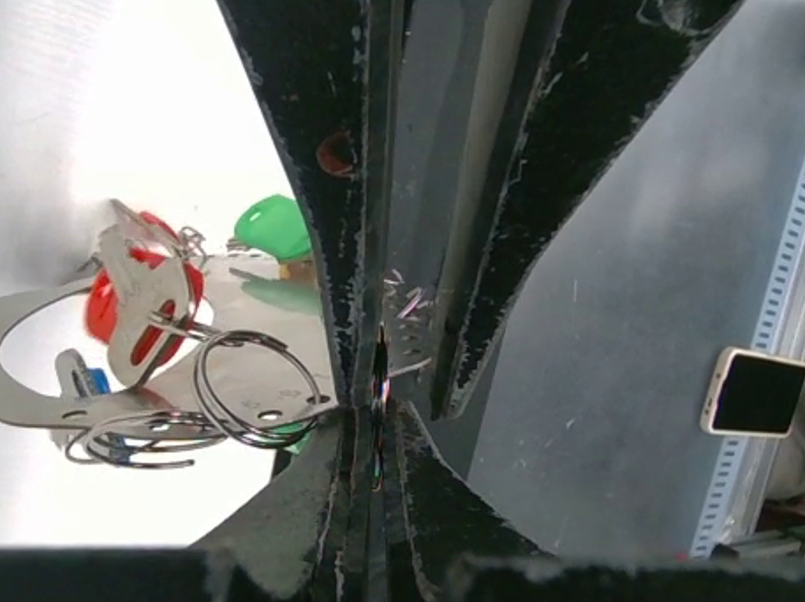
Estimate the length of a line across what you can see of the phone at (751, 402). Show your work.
Actual span ≈ 8.2 cm
Opposite edges: (744, 436), (764, 352)
Apparent span = √((764 − 744)² + (436 − 352)²) = 86 px
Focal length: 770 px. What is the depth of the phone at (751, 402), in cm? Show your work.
Depth = focal length × actual span / apparent span = 770 × 8.2 / 86 = 73.4 cm
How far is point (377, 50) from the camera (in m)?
0.077
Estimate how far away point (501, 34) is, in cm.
8.1
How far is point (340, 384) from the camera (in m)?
0.124
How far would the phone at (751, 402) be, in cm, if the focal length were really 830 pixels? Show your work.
Depth = focal length × actual span / apparent span = 830 × 8.2 / 86 = 79.1 cm
